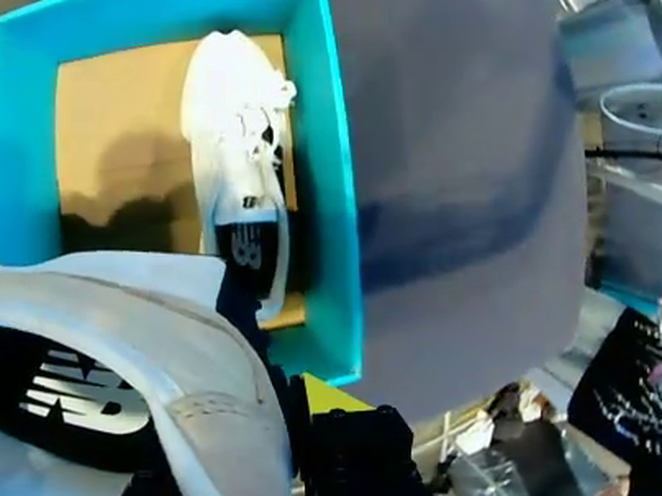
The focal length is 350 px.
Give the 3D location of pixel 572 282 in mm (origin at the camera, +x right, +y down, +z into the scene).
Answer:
(545, 76, 633)

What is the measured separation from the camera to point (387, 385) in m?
0.489

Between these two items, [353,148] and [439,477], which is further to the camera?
[439,477]

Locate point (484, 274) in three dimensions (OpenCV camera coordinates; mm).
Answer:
(248, 42, 519)

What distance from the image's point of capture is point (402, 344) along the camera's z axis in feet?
1.588

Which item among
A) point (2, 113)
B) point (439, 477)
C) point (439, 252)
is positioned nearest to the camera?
point (2, 113)

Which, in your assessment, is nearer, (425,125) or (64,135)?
(64,135)

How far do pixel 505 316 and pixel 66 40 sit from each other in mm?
744

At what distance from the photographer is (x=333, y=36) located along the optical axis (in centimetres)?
24.6

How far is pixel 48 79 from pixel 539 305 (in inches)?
33.61

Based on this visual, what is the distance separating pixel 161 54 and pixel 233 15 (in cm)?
9.8

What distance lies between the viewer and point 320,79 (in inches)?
10.82

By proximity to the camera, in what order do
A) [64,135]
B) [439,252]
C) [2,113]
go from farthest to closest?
1. [439,252]
2. [64,135]
3. [2,113]

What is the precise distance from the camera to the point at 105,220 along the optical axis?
0.320m

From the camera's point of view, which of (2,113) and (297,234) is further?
(297,234)

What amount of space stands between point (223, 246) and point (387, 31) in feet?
1.177

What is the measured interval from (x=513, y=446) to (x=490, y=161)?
6.715 ft

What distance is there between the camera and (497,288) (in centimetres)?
53.7

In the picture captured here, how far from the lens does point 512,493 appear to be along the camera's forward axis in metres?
1.390

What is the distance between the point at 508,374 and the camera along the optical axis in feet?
1.955

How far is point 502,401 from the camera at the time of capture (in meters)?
1.688

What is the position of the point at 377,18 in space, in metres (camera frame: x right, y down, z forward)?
(0.076, -0.312, 0.399)

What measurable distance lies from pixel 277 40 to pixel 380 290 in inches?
13.46
